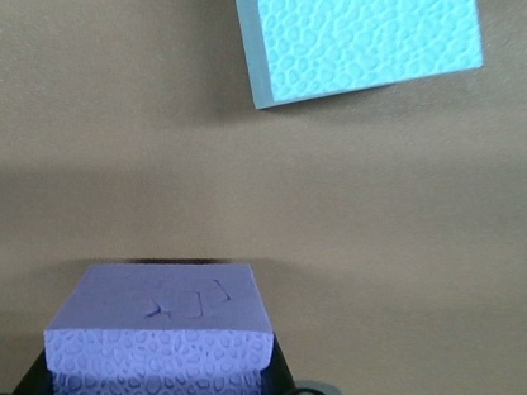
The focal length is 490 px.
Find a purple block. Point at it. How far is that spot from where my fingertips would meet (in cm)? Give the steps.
Where the fingertips would meet: pixel (163, 353), depth ≈ 16.4 cm
Purple block: pixel (160, 347), depth ≈ 12.6 cm
Ahead = object depth − fingertip depth = 12.6 − 16.4 = -3.8 cm
Right of the fingertips ≈ 0.2 cm
Down from the fingertips ≈ -1.6 cm
Distance = √(ahead² + right² + down²) = √((-3.8)² + 0.2² + (-1.6)²) = 4.1 cm
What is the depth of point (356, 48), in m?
0.135
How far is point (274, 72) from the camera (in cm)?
13.7
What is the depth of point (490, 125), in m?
0.196
